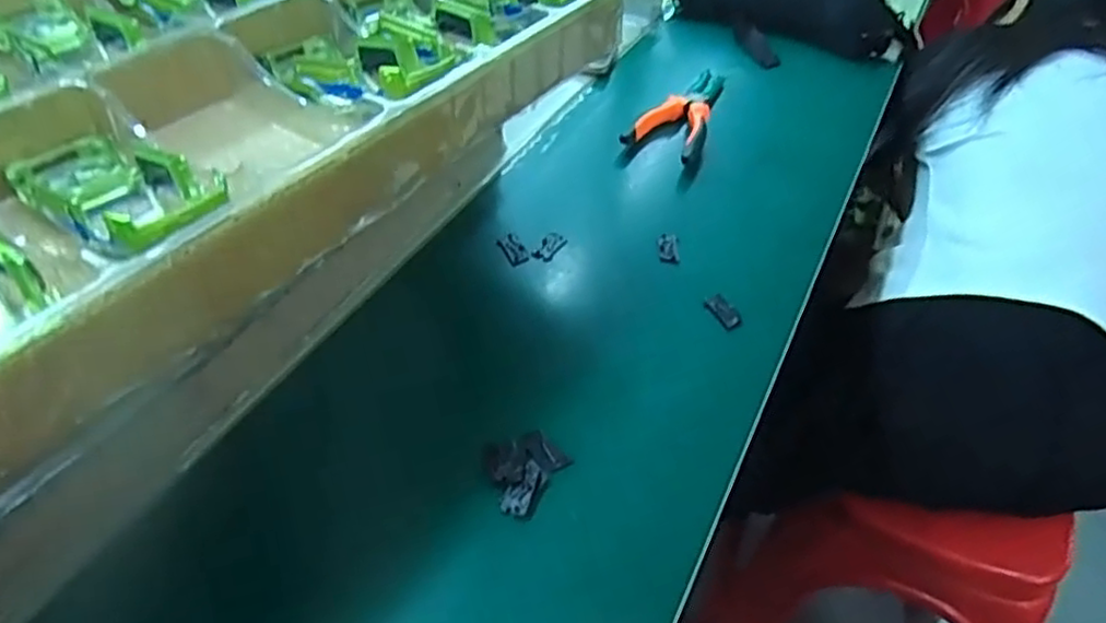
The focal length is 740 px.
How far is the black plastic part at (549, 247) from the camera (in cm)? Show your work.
Opposite edges: (560, 234), (537, 259)
Actual size: about 2.9 cm
Apparent size = sqrt((560 - 537)^2 + (259 - 234)^2) = 34 px
Depth = focal length * actual size / apparent size = 740 * 2.9 / 34 = 63.1 cm
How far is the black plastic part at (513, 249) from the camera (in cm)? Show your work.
Opposite edges: (504, 236), (524, 263)
Actual size: about 2.8 cm
Apparent size = sqrt((524 - 504)^2 + (263 - 236)^2) = 34 px
Depth = focal length * actual size / apparent size = 740 * 2.8 / 34 = 60.9 cm
